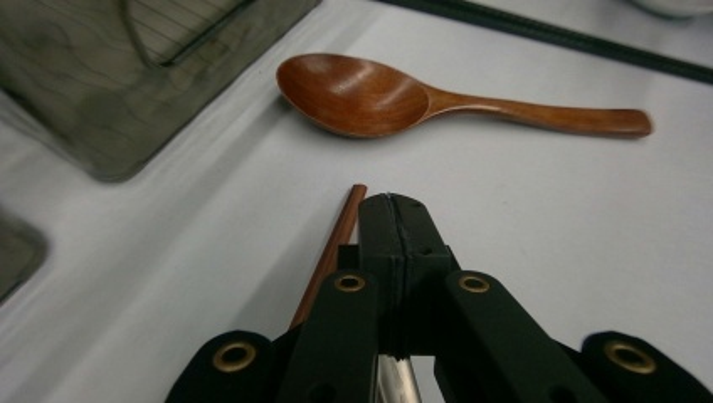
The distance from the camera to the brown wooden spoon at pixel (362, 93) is 151 mm.
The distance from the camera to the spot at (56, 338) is 113 mm.
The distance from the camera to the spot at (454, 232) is 147 mm.
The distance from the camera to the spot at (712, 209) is 170 mm.
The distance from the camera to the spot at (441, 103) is 162 mm.
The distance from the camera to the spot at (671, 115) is 195 mm.
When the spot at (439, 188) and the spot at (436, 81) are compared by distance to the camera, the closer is the spot at (439, 188).
